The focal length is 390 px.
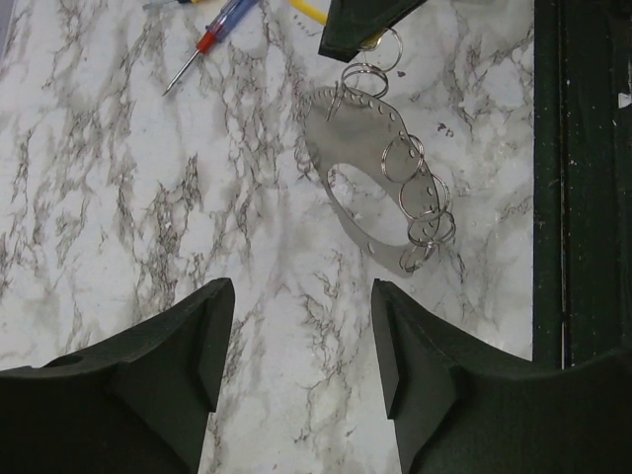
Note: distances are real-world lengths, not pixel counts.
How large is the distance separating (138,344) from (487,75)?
45.1 cm

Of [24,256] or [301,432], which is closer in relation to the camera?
[301,432]

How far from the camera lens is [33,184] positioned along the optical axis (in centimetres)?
50.2

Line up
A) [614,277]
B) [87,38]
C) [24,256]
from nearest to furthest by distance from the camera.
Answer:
[614,277] < [24,256] < [87,38]

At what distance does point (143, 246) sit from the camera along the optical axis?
0.456 meters

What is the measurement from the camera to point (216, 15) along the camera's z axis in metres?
0.496

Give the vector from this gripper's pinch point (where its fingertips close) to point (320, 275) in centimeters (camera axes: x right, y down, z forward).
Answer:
(0.8, 1.6, 26.4)

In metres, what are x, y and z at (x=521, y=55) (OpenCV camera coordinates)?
(0.220, -0.202, 0.416)

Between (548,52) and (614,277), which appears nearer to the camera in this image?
(614,277)

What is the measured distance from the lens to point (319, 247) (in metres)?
0.418

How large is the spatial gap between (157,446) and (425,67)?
45.3 cm

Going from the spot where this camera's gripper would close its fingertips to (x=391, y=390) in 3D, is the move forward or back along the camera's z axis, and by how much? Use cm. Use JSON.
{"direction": "back", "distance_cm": 3.3}

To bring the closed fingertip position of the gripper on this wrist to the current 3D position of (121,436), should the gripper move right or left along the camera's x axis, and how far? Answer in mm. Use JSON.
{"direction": "left", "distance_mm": 27}

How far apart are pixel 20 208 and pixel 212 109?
0.941ft

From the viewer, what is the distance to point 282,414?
15.51 inches

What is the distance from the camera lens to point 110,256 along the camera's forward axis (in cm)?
46.2

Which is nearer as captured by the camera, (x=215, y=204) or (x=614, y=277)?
(x=614, y=277)

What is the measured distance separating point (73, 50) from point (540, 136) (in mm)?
605

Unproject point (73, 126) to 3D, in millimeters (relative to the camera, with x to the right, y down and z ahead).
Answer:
(-325, -152, 506)

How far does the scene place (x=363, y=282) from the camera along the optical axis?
0.403 m

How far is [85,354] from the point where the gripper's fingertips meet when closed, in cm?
8.2

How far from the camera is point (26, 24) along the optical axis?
0.554 m

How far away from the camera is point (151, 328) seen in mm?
95

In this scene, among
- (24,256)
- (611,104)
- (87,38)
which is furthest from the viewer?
(87,38)

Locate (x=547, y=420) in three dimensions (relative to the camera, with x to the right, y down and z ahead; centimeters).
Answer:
(2.5, 2.0, 4.2)

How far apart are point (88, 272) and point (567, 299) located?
527 mm

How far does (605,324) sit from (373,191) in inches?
10.00
